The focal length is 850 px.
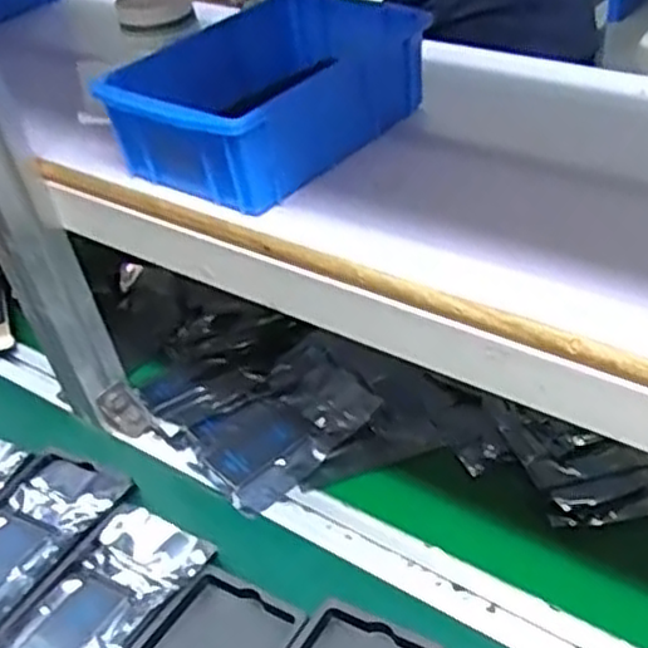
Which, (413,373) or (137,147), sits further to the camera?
(413,373)

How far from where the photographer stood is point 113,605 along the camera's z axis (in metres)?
0.585

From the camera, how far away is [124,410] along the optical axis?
0.744 metres

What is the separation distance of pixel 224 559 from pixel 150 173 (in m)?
0.268

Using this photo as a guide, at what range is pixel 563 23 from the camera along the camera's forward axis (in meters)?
1.235

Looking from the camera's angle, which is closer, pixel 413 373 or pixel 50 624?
pixel 50 624

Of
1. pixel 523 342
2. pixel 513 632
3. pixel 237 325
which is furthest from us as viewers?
pixel 237 325

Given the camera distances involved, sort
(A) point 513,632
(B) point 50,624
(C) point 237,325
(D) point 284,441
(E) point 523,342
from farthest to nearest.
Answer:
(C) point 237,325
(D) point 284,441
(B) point 50,624
(A) point 513,632
(E) point 523,342

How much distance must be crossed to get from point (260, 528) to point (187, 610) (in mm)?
82

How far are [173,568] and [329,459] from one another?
0.476ft

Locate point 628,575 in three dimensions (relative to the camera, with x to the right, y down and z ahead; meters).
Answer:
(0.213, 0.176, 0.563)

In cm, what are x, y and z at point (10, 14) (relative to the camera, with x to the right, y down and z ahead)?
(-30.4, -29.9, 91.3)

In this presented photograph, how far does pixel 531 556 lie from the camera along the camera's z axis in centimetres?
59.2

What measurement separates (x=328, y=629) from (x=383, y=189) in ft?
0.933

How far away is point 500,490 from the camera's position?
2.019 ft

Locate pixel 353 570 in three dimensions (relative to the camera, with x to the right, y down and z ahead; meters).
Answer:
(0.021, 0.174, 0.583)

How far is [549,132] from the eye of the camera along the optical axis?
2.026 feet

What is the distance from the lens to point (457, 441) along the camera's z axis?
70.2 cm

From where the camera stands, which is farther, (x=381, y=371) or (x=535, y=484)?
(x=381, y=371)

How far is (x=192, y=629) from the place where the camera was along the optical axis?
1.841 feet

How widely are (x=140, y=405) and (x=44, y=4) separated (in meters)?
0.453

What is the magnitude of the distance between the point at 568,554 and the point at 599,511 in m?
0.038

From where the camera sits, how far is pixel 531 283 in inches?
18.54
